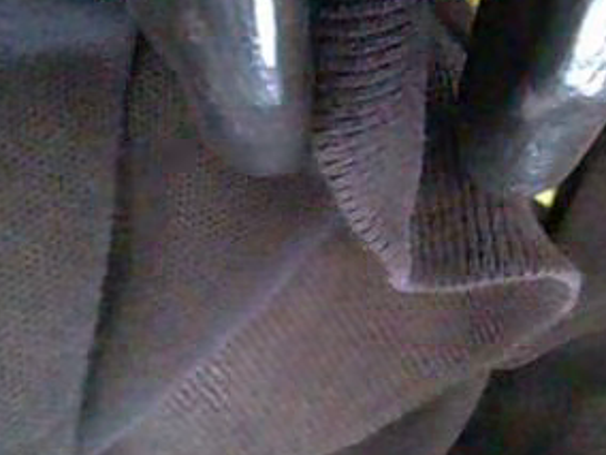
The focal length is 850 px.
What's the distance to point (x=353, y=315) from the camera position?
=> 11.0 centimeters
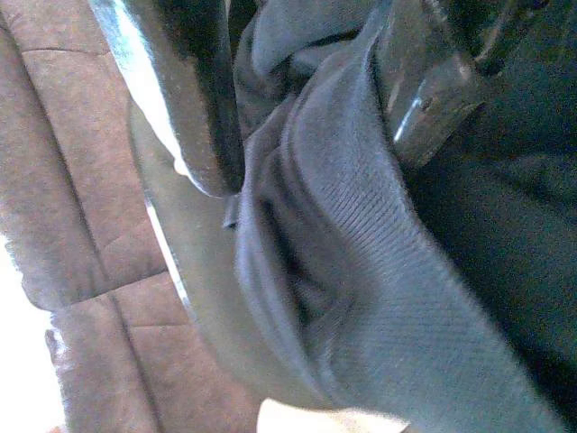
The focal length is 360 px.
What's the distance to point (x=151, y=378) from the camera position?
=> 76.3 centimeters
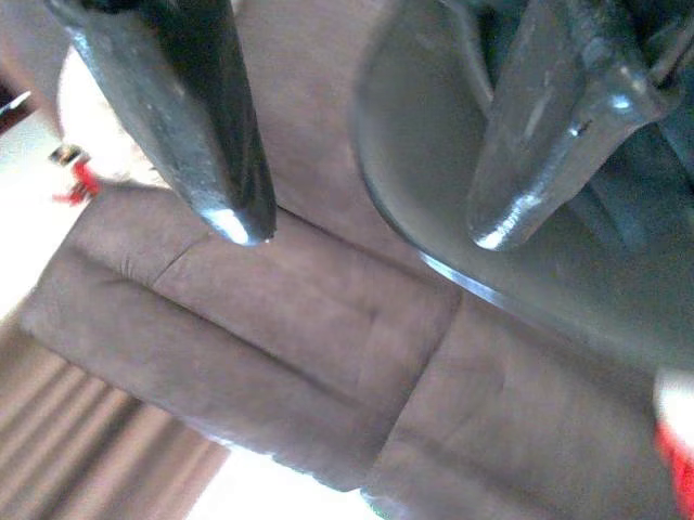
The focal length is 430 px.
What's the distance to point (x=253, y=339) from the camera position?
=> 78.2 centimeters
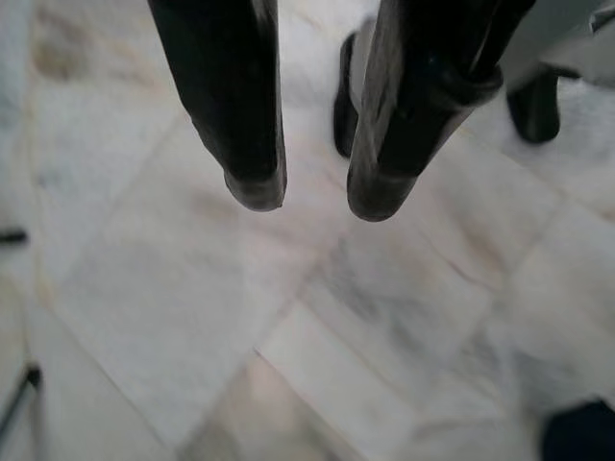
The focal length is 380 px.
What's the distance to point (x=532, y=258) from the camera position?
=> 58.6 centimeters
